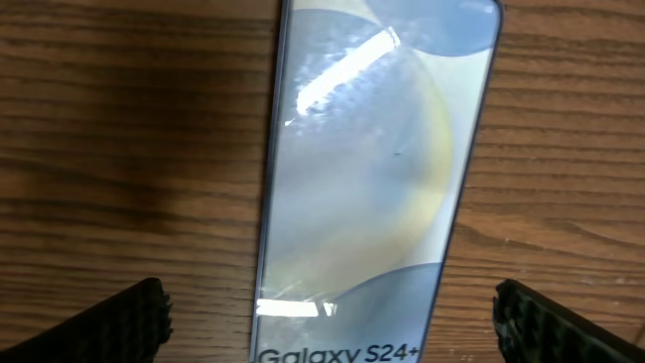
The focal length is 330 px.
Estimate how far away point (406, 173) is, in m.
0.120
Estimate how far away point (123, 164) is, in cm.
10.7
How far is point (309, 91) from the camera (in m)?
0.106
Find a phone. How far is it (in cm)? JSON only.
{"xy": [386, 59], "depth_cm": 10.8}
